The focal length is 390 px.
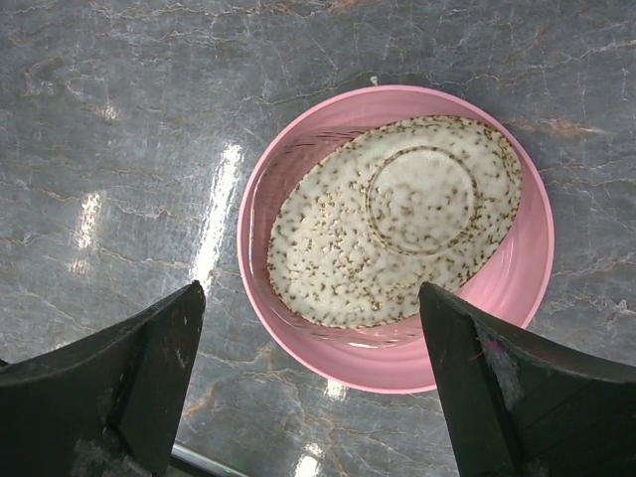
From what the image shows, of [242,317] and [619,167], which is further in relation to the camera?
[242,317]

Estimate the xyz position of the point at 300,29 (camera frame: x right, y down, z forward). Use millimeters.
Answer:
(-11, -145, 267)

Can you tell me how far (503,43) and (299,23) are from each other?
13.5 cm

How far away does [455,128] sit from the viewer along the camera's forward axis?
21.8cm

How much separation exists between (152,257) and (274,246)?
11.1 cm

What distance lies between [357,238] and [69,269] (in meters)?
0.249

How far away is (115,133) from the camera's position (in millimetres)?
303

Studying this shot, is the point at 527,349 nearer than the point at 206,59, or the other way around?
the point at 527,349

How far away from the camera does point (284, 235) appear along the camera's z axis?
0.269 metres

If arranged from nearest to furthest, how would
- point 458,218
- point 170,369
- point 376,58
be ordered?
point 170,369
point 458,218
point 376,58

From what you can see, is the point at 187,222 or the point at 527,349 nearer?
the point at 527,349

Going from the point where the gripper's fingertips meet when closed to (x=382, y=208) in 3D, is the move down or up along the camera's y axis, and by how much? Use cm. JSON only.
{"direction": "up", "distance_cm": 4.1}

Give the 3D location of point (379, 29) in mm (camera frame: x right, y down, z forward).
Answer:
(42, -140, 258)

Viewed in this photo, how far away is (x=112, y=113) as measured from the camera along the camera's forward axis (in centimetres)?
30.1

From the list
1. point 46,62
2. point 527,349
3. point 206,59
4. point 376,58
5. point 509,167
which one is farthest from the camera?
point 46,62

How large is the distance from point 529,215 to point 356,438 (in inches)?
8.14

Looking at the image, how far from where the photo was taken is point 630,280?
250 millimetres

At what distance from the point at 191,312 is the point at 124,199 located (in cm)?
21.4

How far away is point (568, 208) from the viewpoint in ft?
0.824

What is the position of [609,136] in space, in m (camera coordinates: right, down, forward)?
(0.184, -0.065, 0.242)

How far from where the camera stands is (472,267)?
22.7 centimetres

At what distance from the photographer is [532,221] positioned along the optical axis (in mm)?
239

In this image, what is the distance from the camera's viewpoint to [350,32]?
0.858 feet

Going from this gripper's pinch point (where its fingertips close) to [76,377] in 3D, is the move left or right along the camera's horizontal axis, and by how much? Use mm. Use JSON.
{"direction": "left", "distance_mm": 42}

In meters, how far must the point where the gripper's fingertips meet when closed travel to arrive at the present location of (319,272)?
0.120

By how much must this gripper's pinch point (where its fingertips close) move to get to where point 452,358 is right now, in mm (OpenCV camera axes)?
(42, 14, -35)

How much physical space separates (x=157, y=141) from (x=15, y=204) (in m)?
0.146
